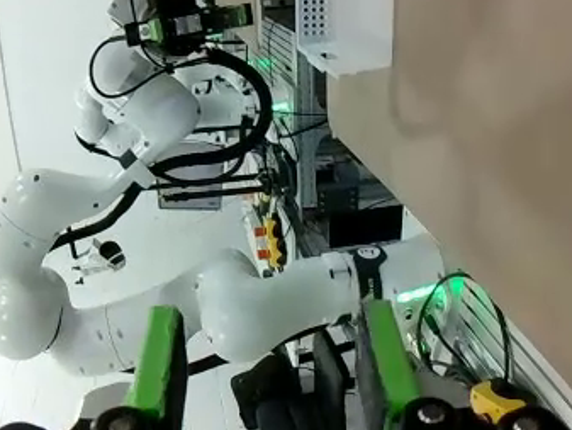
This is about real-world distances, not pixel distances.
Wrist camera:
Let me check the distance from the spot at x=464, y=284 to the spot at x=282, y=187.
1236 mm

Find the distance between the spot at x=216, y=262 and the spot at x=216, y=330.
113 mm

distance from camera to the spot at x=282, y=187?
2091 mm

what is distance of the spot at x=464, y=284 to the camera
903 mm

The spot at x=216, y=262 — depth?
954 mm

